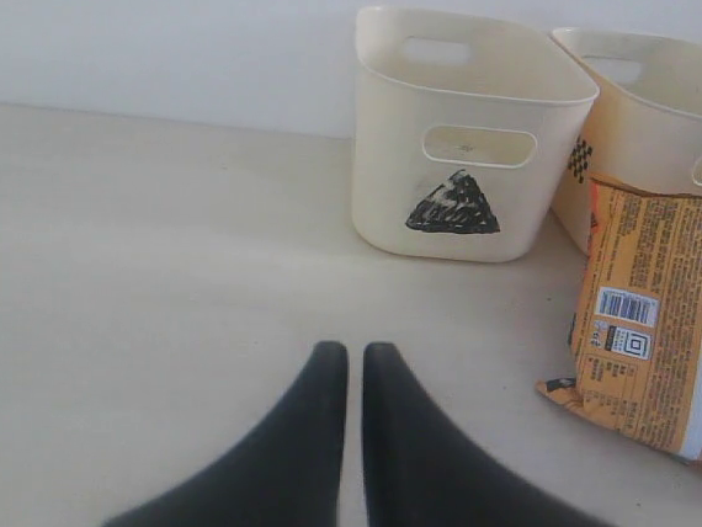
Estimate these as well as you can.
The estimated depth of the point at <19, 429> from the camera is 31.3cm.
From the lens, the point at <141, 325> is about 38.0cm away.
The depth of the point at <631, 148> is 43.5cm.
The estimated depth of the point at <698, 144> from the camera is 41.1cm.
